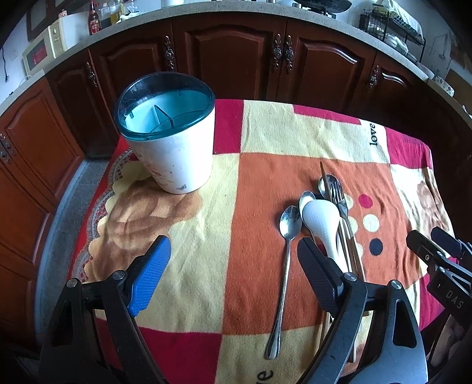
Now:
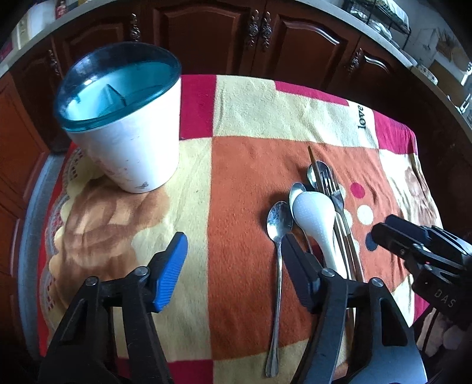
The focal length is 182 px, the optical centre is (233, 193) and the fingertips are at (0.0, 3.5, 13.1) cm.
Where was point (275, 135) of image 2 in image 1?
[292, 152]
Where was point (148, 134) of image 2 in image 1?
[191, 148]
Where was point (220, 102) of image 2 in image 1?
[246, 124]
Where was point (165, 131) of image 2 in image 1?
[203, 147]
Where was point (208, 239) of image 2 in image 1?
[231, 232]
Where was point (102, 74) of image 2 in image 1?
[151, 96]
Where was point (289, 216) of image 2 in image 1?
[299, 218]
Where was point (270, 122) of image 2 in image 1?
[288, 141]
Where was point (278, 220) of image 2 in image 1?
[290, 221]
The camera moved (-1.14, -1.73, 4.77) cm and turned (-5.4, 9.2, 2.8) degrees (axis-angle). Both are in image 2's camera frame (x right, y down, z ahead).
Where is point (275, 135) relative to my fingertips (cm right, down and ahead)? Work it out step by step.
In image 1: (292, 152)
Lens distortion: too large to triangulate
Depth by eye: about 25.4 cm
Right of the camera: about 6.1 cm
Down from the camera: about -8.5 cm
From the fingertips = (right, down, depth) - fingertips = (6.1, -8.5, 25.4) - (0.0, 3.5, 13.1) = (6.1, -12.0, 12.3) cm
Would the fingertips close on that exact spot? no
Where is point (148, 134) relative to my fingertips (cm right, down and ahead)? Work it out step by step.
In image 1: (191, 148)
Lens distortion: too large to triangulate
Depth by eye: about 12.4 cm
Right of the camera: about -6.5 cm
Down from the camera: about -4.5 cm
From the fingertips = (right, down, depth) - fingertips = (-6.5, -4.5, 12.4) - (0.0, 3.5, 13.1) = (-6.5, -8.0, -0.7) cm
Would the fingertips close on that exact spot? no
